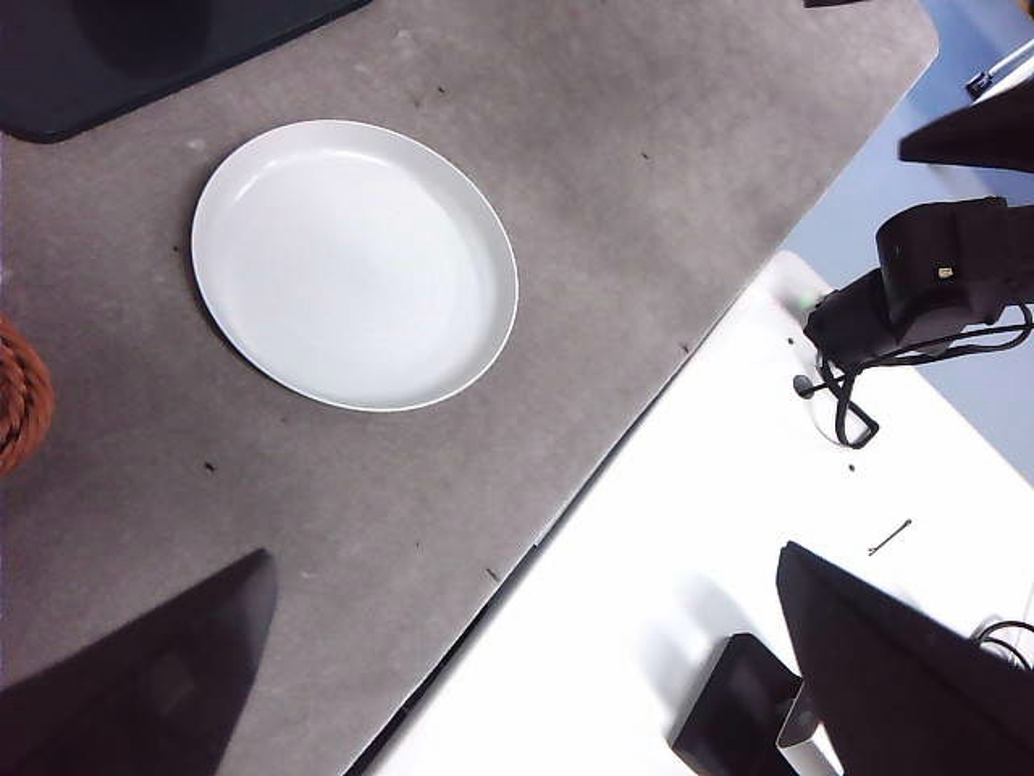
Prompt: how wide the plate at column 357, row 267 is in cm? Just the number.
Response: 18.6

Prompt: What is the depth value of the plate at column 357, row 267 in cm? Just the number.
Response: 43.7

Prompt: What distance is the wicker basket at column 26, row 392 from the camera at in cm? Just the number.
Response: 29.4

